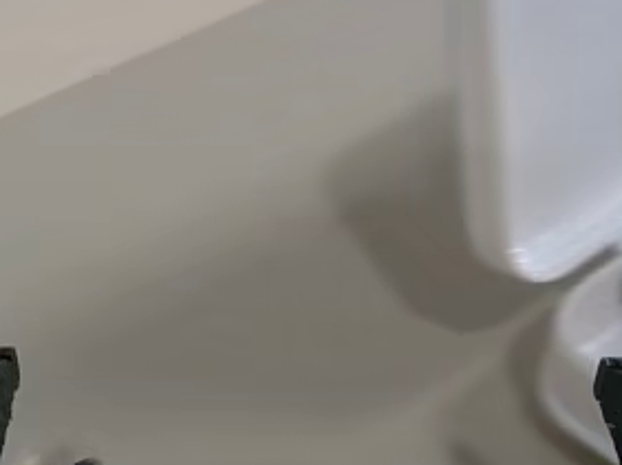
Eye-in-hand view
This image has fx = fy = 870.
In terms of distance to the camera, between the spot at pixel [501, 113] and the spot at pixel [475, 333] the larger belongs to the spot at pixel [475, 333].
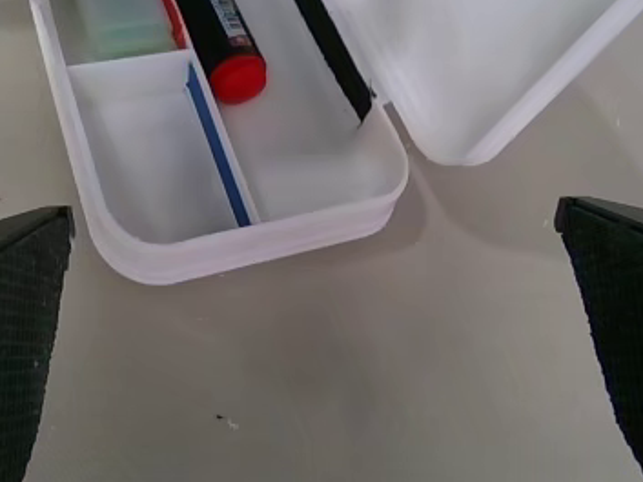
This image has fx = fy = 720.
In terms of distance to the camera, between the spot at pixel [561, 10] and the spot at pixel [193, 73] the larger belongs to the spot at pixel [193, 73].
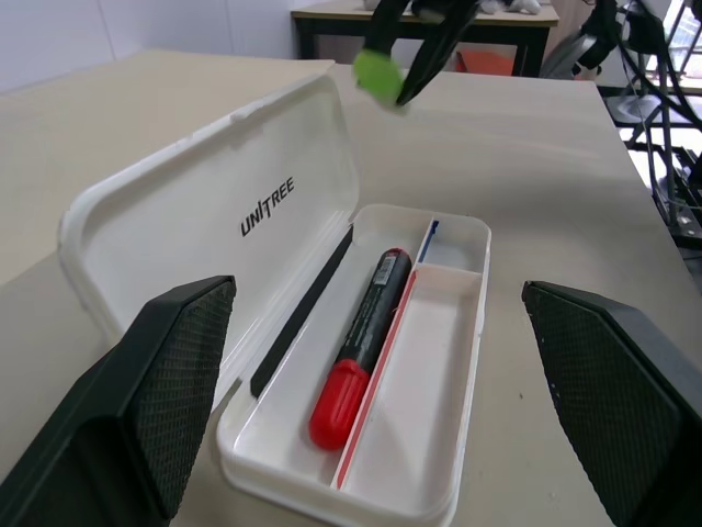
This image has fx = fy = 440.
In terms of distance to the camera, between the spot at pixel [582, 451] and the spot at pixel [394, 488] the larger belongs to the spot at pixel [394, 488].
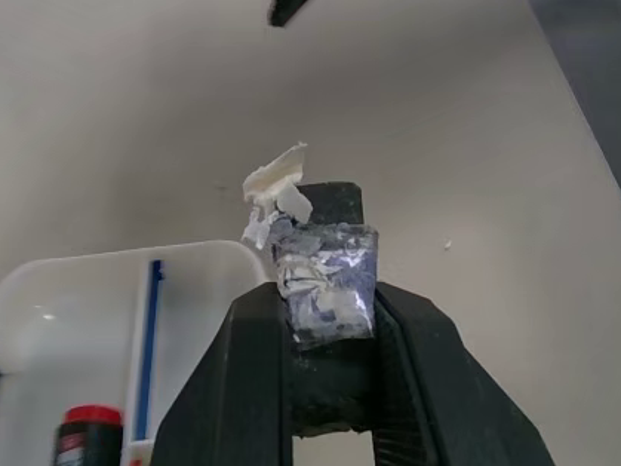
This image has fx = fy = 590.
In terms of distance to the camera, between the spot at pixel [246, 385] and the spot at pixel [517, 306] the larger belongs to the spot at pixel [517, 306].
